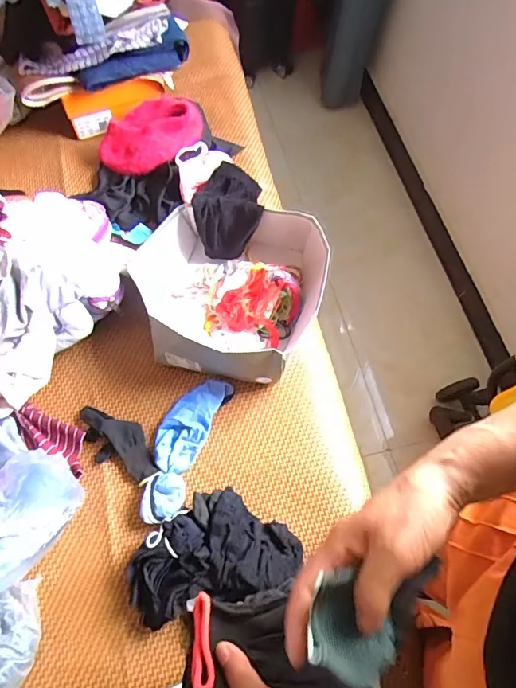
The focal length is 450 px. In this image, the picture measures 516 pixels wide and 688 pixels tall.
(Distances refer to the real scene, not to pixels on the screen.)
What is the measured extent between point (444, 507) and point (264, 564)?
396 millimetres

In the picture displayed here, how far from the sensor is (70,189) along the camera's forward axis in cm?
100.4

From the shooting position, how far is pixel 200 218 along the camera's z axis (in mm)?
801

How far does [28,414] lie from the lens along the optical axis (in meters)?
0.739

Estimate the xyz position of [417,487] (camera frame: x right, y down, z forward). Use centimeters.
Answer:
(10.7, 9.6, 30.1)

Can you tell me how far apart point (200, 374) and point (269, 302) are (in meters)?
0.173

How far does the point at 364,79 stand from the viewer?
1912mm

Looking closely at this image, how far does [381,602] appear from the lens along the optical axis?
0.925ft

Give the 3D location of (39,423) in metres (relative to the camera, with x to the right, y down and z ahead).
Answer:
(-0.355, 0.129, 0.733)

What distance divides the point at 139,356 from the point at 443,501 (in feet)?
2.028

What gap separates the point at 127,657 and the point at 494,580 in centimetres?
50.4

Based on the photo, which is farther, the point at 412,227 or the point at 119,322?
the point at 412,227

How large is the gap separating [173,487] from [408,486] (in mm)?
472

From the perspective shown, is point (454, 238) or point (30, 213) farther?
point (454, 238)

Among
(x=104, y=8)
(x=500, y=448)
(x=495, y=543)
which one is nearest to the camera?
(x=500, y=448)

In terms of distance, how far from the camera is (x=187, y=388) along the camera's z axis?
2.547 feet

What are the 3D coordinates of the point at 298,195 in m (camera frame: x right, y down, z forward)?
(0.166, -0.615, 1.868)

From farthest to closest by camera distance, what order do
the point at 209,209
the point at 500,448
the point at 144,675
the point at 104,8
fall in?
the point at 104,8 > the point at 209,209 > the point at 144,675 > the point at 500,448

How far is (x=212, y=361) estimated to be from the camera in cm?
71.3

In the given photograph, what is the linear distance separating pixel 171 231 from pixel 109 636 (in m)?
0.653

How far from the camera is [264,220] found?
2.672 feet

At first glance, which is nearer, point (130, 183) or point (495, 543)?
point (495, 543)

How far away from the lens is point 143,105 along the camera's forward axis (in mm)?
1011
